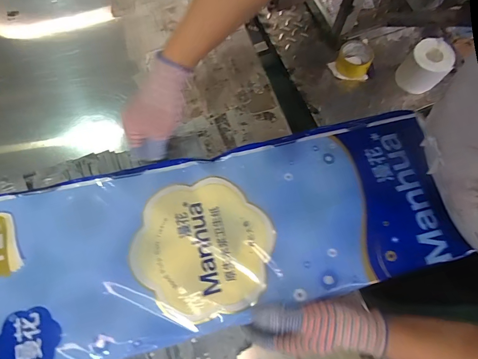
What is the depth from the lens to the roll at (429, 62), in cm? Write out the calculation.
Edge pixels: (448, 43), (402, 89)
True size across the line of sight ≈ 17.6 cm
Apparent size = sqrt((448 - 402)^2 + (89 - 43)^2) = 65 px
Focal length ≈ 330 px
Distance = focal length * true size / apparent size = 330 * 17.6 / 65 = 89.4 cm
